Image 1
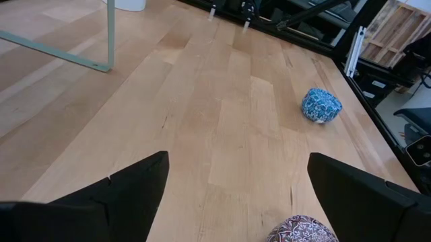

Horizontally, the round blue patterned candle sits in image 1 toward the right.
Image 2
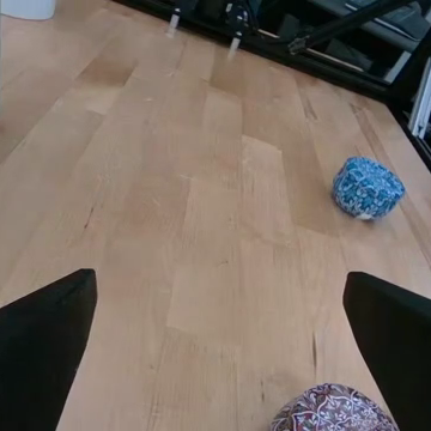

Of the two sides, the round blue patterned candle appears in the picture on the right.
